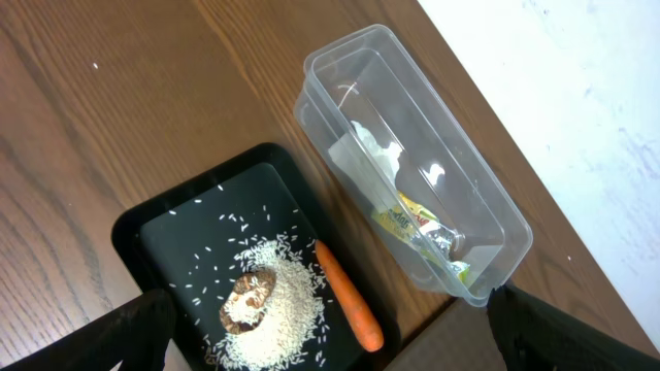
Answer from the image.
how about the carrot seen at (363, 323), up or down from the gripper axis in the gripper cam?

Aiming the end effector at the carrot seen at (363, 323) requires, in the camera image, a move down.

Does the black tray seen at (159, 237) lie closer than 50 cm to the tips of the claw? Answer yes or no.

Yes.

Compute the lateral displacement of the carrot seen at (363, 323) from the center of the fingertips.

Measured sideways from the fingers, the position of the carrot seen at (363, 323) is 3.4 cm to the right.

What's the camera depth reading for the carrot seen at (363, 323)?

The range from the camera to the carrot seen at (363, 323) is 36.8 cm.

